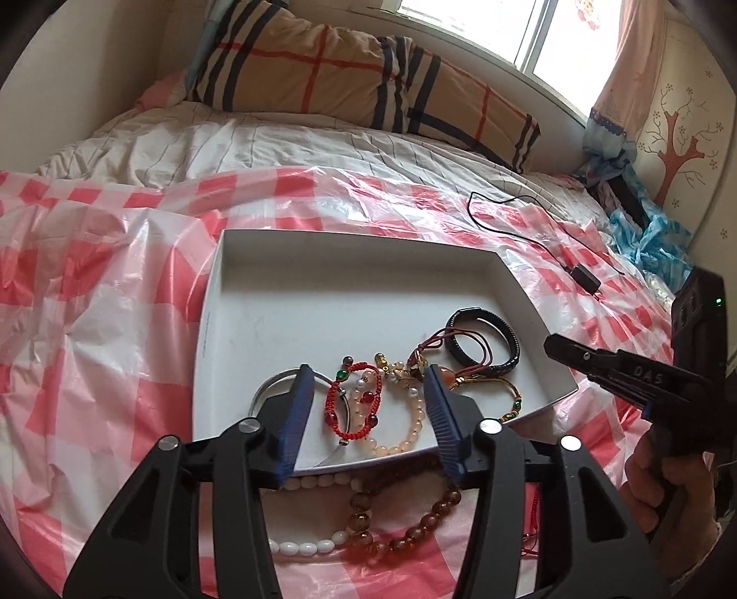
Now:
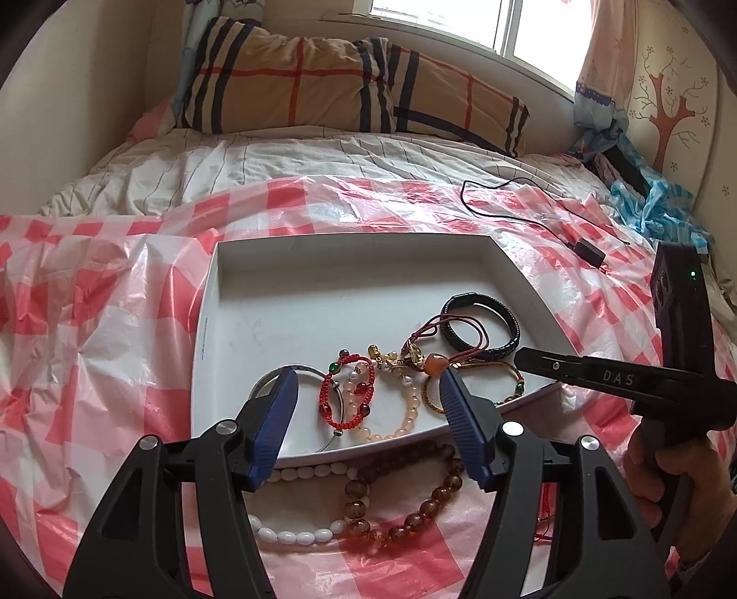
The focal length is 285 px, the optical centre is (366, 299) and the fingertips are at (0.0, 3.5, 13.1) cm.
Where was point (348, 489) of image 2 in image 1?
[354, 501]
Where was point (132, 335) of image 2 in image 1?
[126, 319]
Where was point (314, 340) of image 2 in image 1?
[318, 345]
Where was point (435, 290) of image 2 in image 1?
[440, 302]
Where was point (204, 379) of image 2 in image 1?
[205, 377]
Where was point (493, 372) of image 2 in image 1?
[493, 388]
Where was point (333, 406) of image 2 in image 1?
[339, 414]
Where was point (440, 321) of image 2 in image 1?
[445, 334]
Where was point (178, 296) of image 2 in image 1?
[178, 281]
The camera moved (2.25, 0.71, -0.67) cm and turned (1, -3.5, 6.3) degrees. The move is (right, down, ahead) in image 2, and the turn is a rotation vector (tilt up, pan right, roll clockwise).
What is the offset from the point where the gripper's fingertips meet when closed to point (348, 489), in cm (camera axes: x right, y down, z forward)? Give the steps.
Match in image 1: (354, 501)
Lens distortion: too large to triangulate
Depth ~ 13.1 cm
Right of the camera ~ -0.9 cm
Down from the camera ~ 10.4 cm
From the fingertips = (right, down, depth) - fingertips = (-0.9, 10.4, 13.1) - (0.0, 3.5, 13.1) = (-0.9, 6.9, 0.0) cm
Between the fingers? no
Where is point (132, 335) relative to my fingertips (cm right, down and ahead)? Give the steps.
Match in image 1: (126, 319)
Lens distortion: too large to triangulate
Depth ~ 15.7 cm
Right of the camera ~ -17.3 cm
Down from the camera ~ 2.6 cm
From the fingertips = (right, down, depth) - fingertips = (-17.3, 2.6, 15.7) - (0.0, 3.5, 13.1) = (-17.3, -0.9, 2.6) cm
Between the fingers? no
